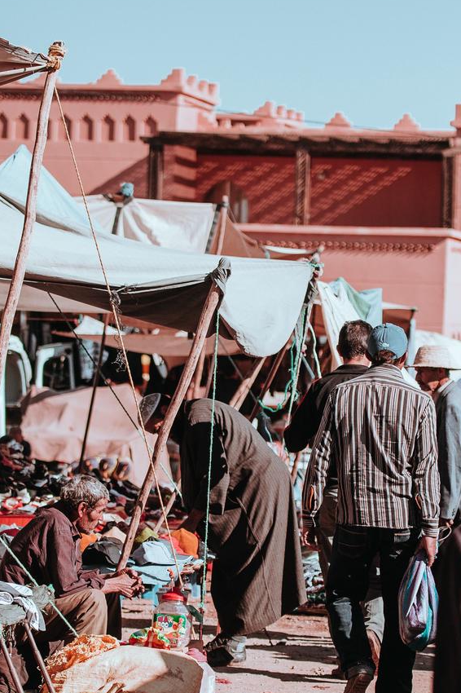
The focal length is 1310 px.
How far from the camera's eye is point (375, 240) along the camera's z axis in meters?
26.7

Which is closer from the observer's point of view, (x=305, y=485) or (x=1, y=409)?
(x=305, y=485)

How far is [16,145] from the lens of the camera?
2926 cm

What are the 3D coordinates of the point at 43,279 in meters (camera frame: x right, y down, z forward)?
(-1.17, -0.42, 8.26)

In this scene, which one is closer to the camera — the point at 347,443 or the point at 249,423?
the point at 347,443

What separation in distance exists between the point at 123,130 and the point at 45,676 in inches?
944

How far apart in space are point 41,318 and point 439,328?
9476 millimetres

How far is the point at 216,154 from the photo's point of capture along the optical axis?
29578 millimetres

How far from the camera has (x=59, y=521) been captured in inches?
273

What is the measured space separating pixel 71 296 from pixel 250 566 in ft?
7.93

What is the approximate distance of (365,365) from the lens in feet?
25.7

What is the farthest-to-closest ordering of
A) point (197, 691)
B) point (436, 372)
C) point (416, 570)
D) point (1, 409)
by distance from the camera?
point (1, 409) → point (436, 372) → point (197, 691) → point (416, 570)

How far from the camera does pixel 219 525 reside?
778cm

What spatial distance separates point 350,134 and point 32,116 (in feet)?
22.6

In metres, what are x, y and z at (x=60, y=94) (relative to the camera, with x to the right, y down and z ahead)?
(-3.75, -5.57, 29.17)

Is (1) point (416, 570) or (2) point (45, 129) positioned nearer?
(1) point (416, 570)

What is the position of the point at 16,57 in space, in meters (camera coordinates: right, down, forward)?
(-1.00, -1.35, 6.19)

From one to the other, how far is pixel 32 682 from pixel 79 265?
2.77 m

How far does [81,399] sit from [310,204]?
15445mm

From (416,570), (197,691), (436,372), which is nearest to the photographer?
(416,570)

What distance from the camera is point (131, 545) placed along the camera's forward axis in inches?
326

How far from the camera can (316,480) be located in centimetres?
683

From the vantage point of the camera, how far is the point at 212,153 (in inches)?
1164
